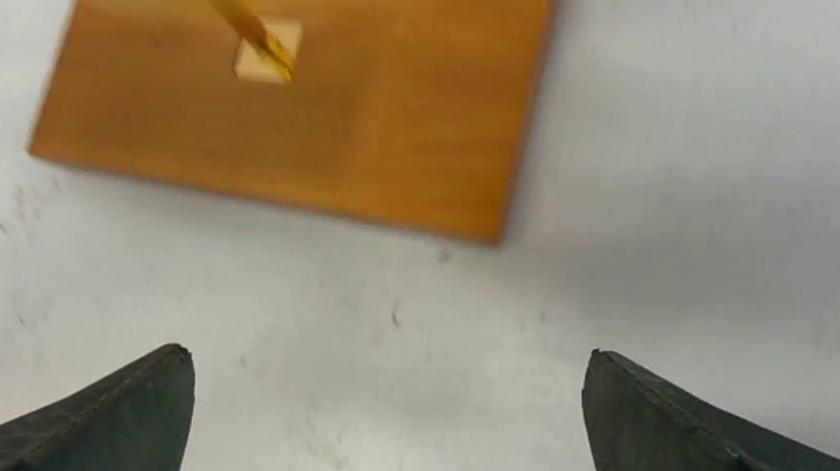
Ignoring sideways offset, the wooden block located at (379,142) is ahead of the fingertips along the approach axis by 123 millimetres.
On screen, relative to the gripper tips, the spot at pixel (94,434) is lower.
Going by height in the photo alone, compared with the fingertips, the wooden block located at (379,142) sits higher.
